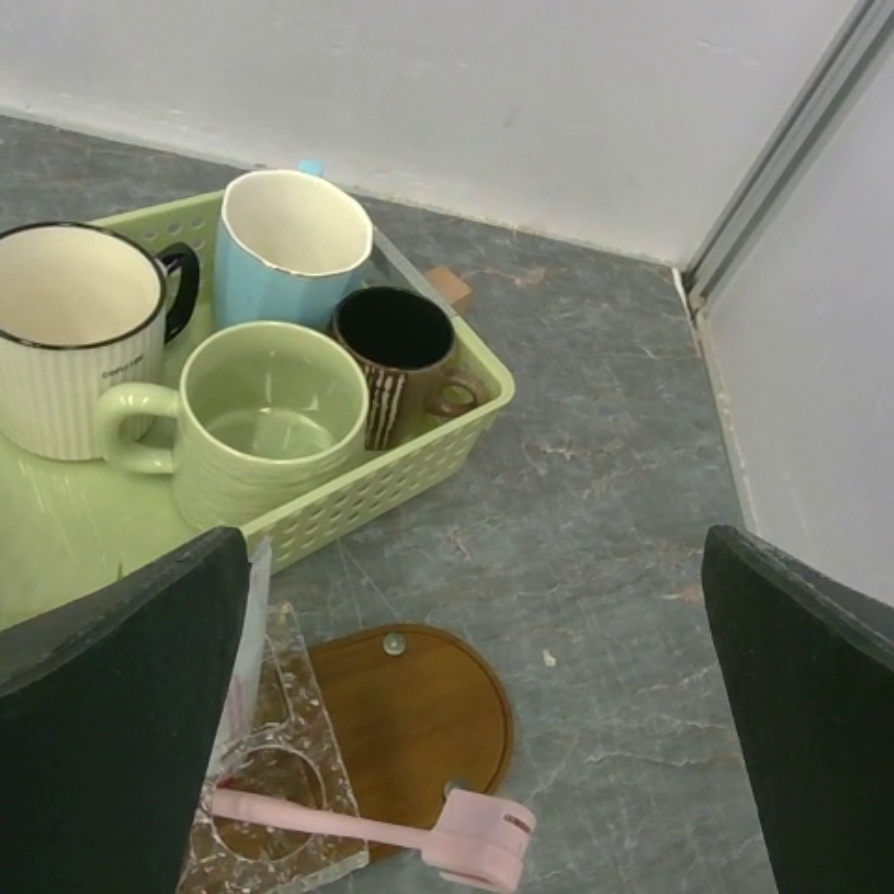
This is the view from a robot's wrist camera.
How far do I shift left or right to line up with the tray at (12, 531)? A rough figure will do. Say it as you would aloud.
=> Left by twenty-four centimetres.
How far ahead along the tool axis is the tray at (12, 531) from the TCP? A rough figure will do. Say it as you would aloud.
=> Fourteen centimetres.
